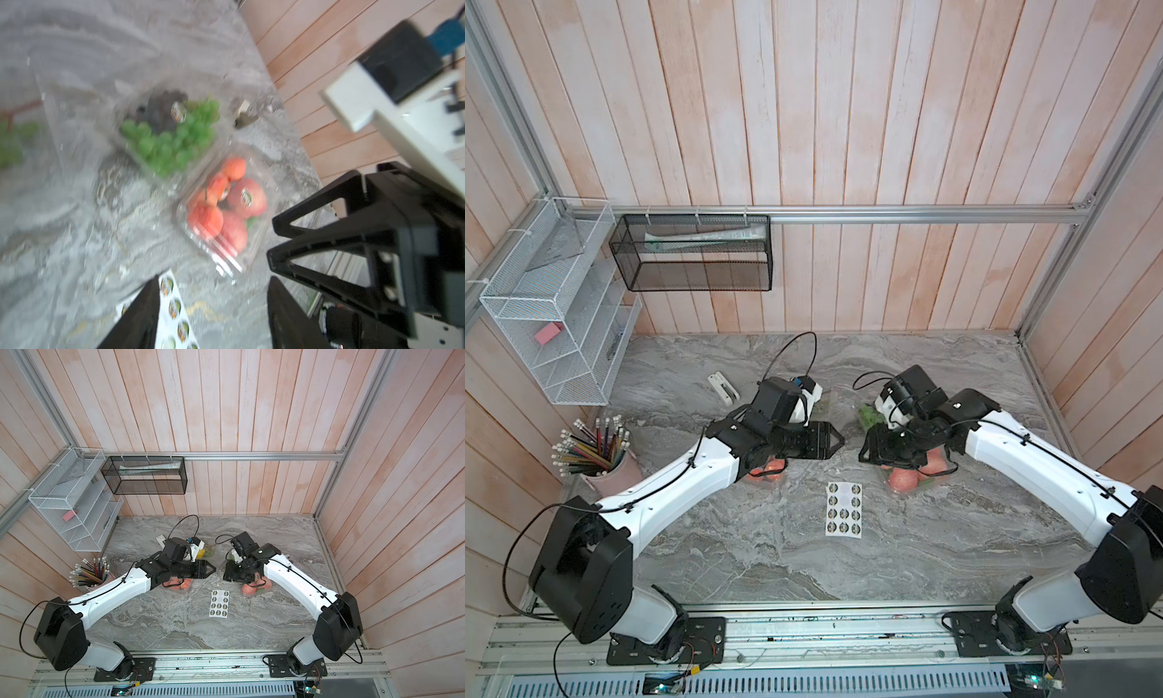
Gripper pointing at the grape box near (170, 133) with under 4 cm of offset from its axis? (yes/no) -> No
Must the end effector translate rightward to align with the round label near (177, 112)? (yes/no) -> No
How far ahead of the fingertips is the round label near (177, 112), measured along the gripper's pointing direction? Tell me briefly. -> 21.3 cm forward.
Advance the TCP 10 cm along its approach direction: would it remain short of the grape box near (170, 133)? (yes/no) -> Yes
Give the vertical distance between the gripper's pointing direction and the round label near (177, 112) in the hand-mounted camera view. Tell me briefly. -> Target offset 2.8 cm up.
